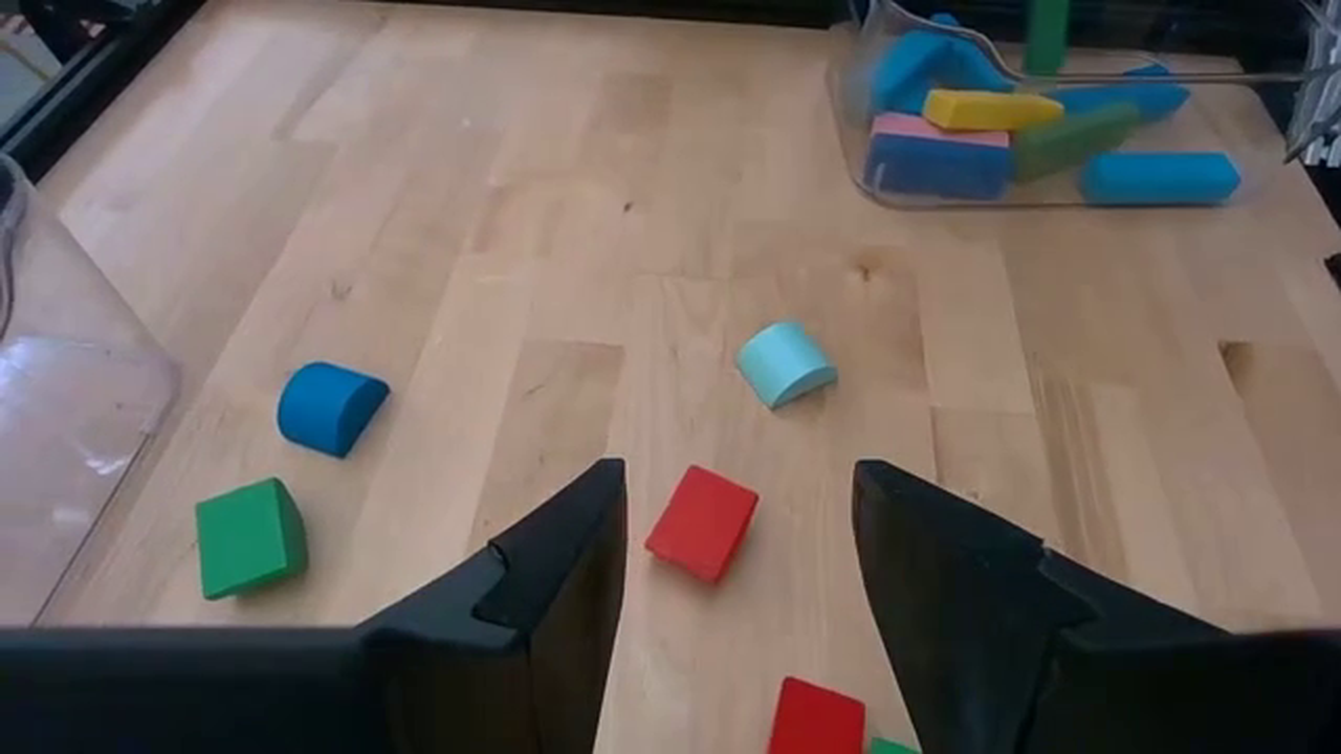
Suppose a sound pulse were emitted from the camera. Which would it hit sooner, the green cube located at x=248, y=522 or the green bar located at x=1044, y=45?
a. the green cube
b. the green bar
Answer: a
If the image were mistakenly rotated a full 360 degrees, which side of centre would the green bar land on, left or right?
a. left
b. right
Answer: b
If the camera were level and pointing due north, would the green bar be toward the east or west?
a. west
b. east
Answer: b
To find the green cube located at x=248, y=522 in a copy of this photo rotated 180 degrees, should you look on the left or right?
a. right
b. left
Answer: a
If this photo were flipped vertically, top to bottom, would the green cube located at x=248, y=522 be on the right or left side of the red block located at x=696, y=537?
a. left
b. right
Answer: a
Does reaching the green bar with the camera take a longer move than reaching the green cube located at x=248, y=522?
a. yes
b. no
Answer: a
